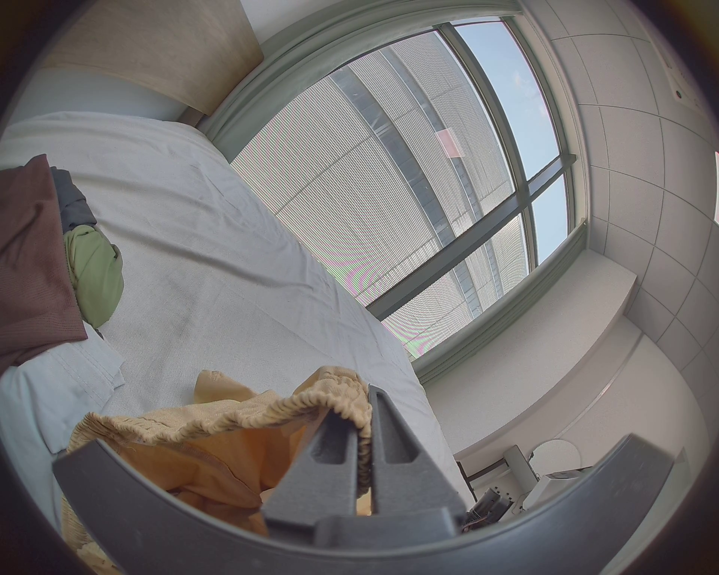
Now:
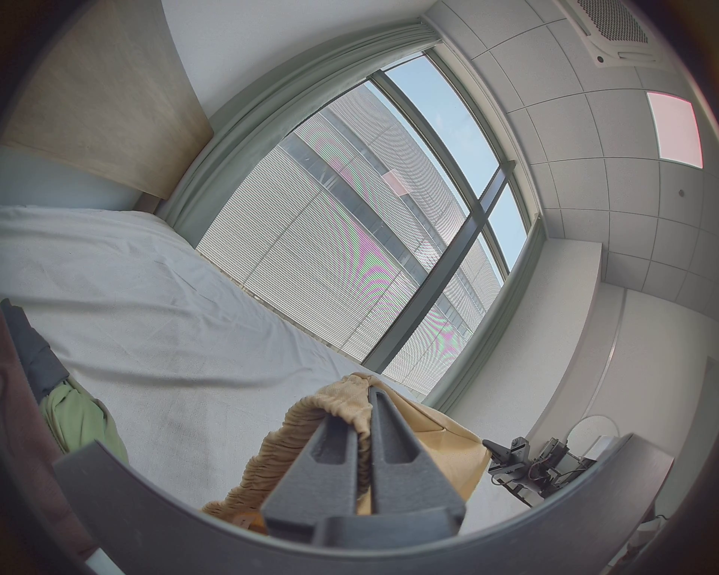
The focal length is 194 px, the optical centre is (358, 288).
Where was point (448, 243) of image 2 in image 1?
[485, 214]
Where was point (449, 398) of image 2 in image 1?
[437, 368]
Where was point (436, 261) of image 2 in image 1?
[468, 228]
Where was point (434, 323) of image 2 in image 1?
[447, 288]
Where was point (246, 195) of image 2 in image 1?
[287, 121]
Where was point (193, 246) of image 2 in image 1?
[228, 161]
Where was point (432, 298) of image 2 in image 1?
[452, 262]
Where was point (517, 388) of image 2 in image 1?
[506, 381]
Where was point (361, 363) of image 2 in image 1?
[365, 307]
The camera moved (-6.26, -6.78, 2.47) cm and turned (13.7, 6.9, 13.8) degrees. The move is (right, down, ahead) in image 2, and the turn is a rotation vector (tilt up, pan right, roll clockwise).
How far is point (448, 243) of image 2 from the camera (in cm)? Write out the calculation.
In image 1: (485, 214)
Lens distortion: too large to triangulate
Estimated depth ≈ 155.6 cm
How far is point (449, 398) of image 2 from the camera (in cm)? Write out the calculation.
In image 1: (437, 368)
Lens distortion: too large to triangulate
Estimated depth ≈ 161.2 cm
